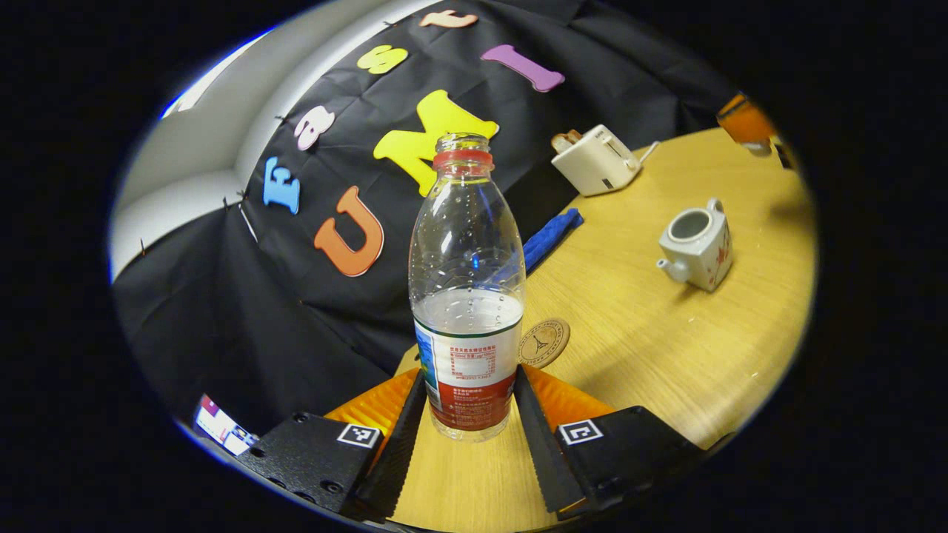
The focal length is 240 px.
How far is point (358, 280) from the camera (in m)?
0.732
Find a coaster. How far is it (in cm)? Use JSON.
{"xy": [544, 341], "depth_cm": 29.0}
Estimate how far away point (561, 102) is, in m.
0.540
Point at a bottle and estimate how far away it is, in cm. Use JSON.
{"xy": [465, 250], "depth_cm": 9.6}
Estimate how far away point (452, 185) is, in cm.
10.1
